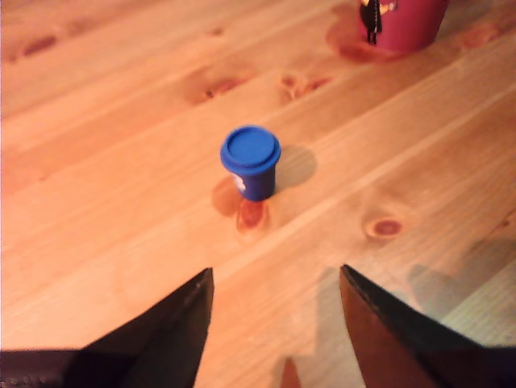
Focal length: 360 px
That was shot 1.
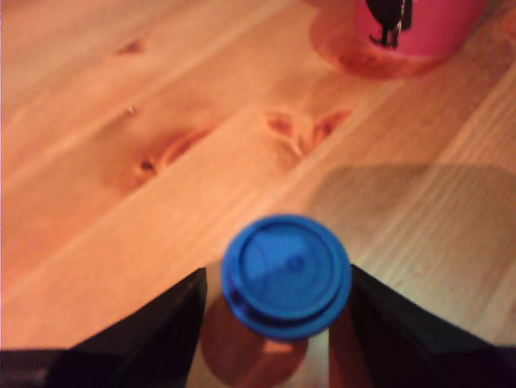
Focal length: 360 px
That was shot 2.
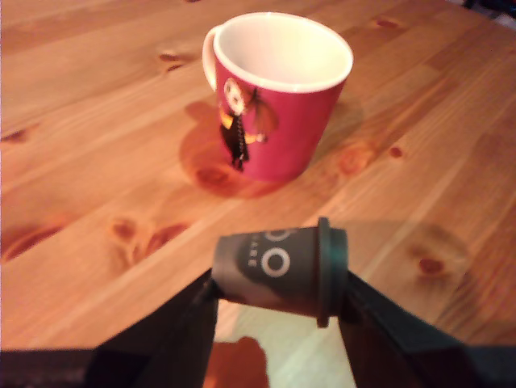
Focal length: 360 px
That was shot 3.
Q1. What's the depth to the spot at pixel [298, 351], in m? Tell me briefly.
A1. Roughly 0.187 metres from the viewpoint.

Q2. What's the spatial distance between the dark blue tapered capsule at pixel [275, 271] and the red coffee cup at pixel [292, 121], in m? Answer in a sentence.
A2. I get 0.122 metres.

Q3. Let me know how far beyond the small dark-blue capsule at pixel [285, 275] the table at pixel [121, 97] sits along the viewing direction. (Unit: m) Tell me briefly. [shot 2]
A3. Roughly 0.099 metres.

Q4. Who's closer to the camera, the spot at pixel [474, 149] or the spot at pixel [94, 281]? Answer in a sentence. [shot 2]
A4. The spot at pixel [94, 281] is closer to the camera.

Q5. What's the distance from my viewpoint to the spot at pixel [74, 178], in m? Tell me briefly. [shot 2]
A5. Depth: 0.172 metres.

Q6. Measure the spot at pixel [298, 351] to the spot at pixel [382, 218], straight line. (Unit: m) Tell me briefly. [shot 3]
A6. Just about 0.110 metres.

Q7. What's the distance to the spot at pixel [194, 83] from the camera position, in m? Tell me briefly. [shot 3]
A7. Estimated at 0.318 metres.

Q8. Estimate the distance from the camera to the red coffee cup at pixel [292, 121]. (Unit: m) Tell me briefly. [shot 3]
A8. Approximately 0.208 metres.

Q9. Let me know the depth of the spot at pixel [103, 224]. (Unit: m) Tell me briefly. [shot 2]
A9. Around 0.157 metres.

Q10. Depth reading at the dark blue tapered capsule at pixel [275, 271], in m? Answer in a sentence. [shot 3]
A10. I'd estimate 0.106 metres.

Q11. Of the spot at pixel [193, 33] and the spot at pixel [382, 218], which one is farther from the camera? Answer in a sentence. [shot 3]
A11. The spot at pixel [193, 33] sits farther back.

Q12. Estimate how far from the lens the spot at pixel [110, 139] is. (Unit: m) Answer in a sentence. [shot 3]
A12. The depth is 0.263 metres.

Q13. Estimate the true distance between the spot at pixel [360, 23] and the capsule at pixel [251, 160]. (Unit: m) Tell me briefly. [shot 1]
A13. About 0.202 metres apart.

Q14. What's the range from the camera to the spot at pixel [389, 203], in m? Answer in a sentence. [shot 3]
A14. It's about 0.259 metres away.

